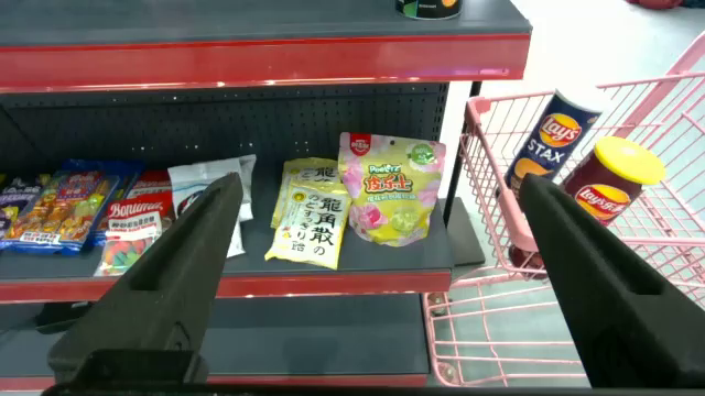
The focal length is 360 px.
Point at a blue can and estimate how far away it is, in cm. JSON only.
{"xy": [576, 105], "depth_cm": 46.5}
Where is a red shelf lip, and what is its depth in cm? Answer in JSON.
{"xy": [464, 56], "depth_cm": 33.4}
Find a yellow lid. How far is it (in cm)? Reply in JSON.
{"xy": [632, 163], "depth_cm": 38.1}
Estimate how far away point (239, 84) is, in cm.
34.0
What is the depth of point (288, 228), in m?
0.680
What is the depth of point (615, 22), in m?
2.790
